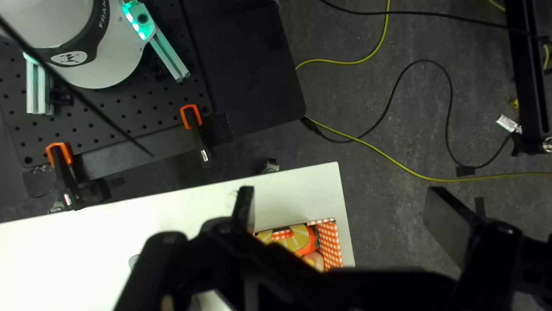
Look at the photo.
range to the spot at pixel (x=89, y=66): 46.2 cm
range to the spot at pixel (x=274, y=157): 139.2 cm
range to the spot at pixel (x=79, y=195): 50.6 cm
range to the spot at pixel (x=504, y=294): 7.6 cm
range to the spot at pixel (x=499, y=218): 151.9 cm
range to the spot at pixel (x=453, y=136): 147.8 cm
